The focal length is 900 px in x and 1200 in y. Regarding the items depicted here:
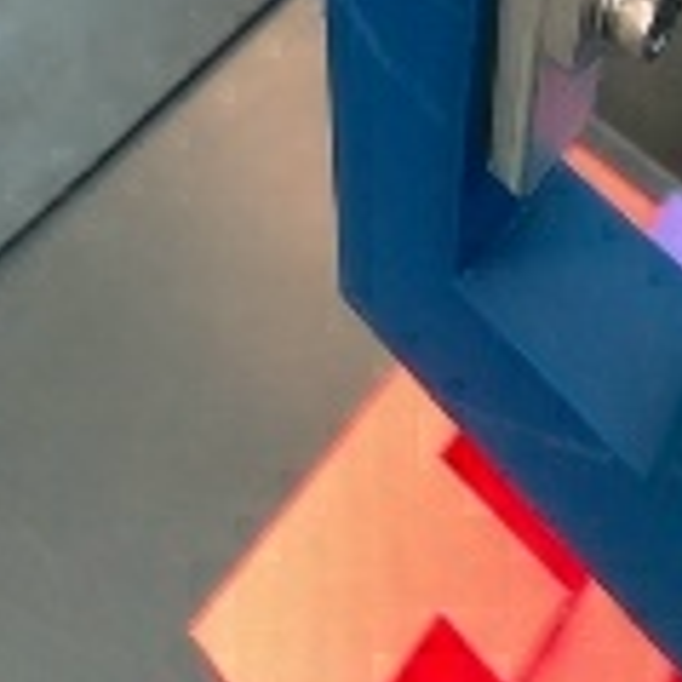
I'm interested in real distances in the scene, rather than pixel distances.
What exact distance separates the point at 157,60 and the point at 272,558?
26.2 centimetres

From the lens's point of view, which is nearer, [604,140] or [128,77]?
[604,140]

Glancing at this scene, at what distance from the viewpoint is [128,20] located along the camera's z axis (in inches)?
19.76

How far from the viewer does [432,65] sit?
0.420 ft

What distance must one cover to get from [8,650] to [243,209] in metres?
0.192

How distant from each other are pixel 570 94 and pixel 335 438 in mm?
293

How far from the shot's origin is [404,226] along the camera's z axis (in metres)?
0.158

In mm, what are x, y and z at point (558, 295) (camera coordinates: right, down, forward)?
(38, -6, 152)

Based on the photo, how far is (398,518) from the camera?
13.26 inches

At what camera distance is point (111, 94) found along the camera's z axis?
1.635 feet

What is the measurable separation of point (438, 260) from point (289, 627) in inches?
7.58

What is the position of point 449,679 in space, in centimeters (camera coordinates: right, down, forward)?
(3.8, 8.6, 31.1)

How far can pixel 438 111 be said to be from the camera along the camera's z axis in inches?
5.23

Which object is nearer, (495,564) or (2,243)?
(495,564)

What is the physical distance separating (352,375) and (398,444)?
8.0cm

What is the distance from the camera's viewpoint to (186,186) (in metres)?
0.485

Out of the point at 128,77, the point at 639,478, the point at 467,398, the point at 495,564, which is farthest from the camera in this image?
the point at 128,77

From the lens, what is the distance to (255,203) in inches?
18.74

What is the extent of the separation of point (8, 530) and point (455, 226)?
1.058ft

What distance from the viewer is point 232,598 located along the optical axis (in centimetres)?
33.1

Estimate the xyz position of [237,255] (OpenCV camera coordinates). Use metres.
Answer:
(-0.052, -0.034, 0.462)

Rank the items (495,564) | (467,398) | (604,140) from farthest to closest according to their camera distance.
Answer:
(604,140) > (495,564) > (467,398)
